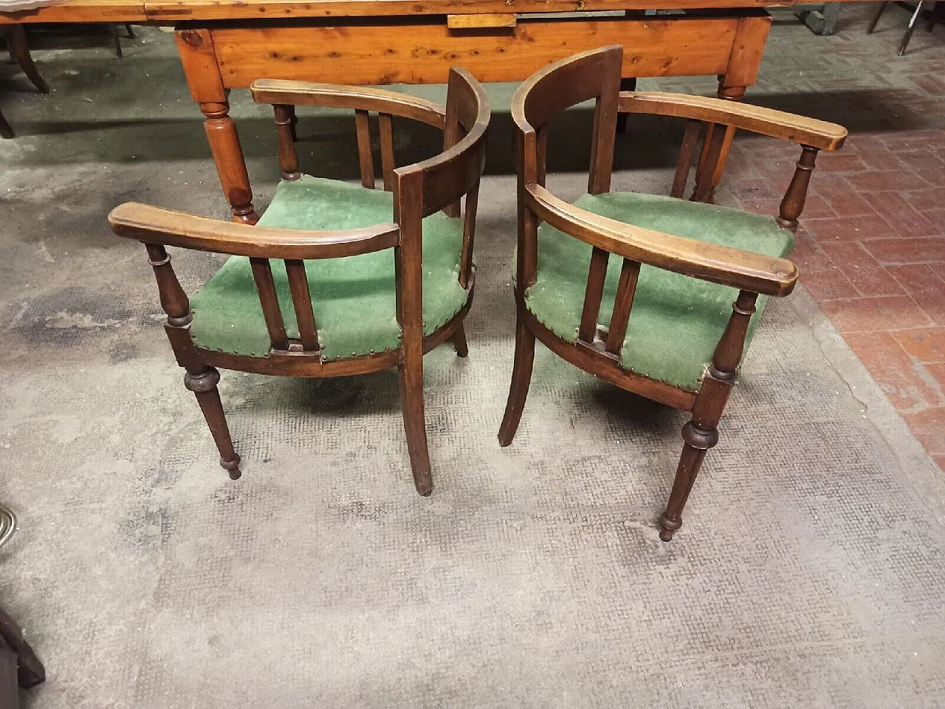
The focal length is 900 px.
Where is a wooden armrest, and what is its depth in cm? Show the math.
Pixel: (245, 233)
Edge pixels: (108, 222), (395, 245)
Size in pixels = sqrt((395 - 108)^2 + (245 - 222)^2) = 288 px
True size: about 42.7 cm
Distance = focal length * true size / size in pixels = 900 * 42.7 / 288 = 133.4 cm
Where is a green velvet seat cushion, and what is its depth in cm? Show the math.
Pixel: (331, 279)
Edge pixels: (192, 307), (461, 249)
Size in pixels = sqrt((461 - 192)^2 + (307 - 249)^2) = 275 px
True size: about 47.4 cm
Distance = focal length * true size / size in pixels = 900 * 47.4 / 275 = 155.1 cm
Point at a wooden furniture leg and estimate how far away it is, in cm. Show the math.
Pixel: (707, 411)
Edge pixels: (664, 540), (748, 292)
Size in pixels = sqrt((748 - 664)^2 + (540 - 292)^2) = 262 px
True size: about 41.4 cm
Distance = focal length * true size / size in pixels = 900 * 41.4 / 262 = 142.2 cm
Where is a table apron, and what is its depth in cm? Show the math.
Pixel: (468, 50)
Edge pixels: (218, 54), (763, 43)
Size in pixels = sqrt((763 - 218)^2 + (54 - 43)^2) = 545 px
True size: about 119.0 cm
Distance = focal length * true size / size in pixels = 900 * 119.0 / 545 = 196.5 cm
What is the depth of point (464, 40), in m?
1.96
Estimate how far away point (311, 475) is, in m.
1.77
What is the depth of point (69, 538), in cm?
166.6
